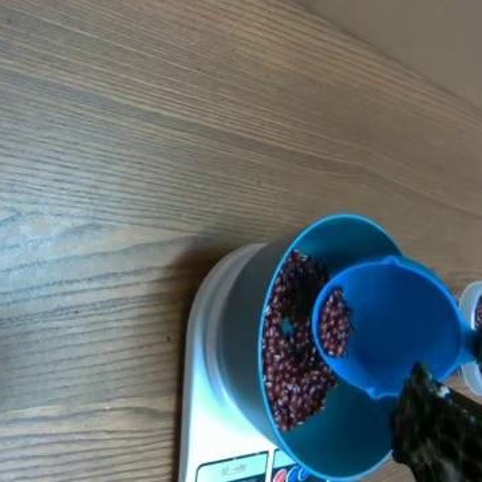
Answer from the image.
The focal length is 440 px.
Q1. In this picture, the scale near [229, 454] is left of the gripper or right?
A1. right

Q2. Along the approach axis only, how far from the fingertips to the scale near [229, 454]?
A2. 144 millimeters

Q3. From the camera's perspective on the wrist, up or down to point at the scale near [229, 454]?
A3. down

